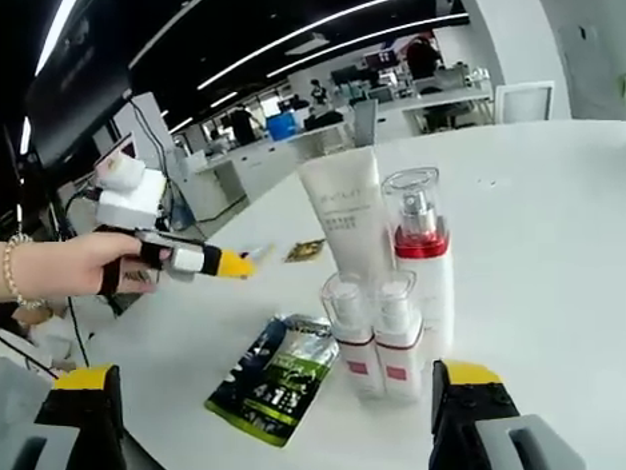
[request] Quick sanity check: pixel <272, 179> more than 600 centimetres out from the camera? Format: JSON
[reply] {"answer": false}
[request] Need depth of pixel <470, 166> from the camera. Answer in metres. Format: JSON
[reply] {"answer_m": 0.592}
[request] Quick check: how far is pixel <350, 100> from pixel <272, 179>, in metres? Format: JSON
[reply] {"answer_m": 3.039}
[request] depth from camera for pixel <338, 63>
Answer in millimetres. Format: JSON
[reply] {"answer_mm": 4959}
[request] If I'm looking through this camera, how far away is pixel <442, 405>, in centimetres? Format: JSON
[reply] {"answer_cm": 7.8}
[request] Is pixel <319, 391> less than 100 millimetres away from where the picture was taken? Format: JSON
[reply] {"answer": false}
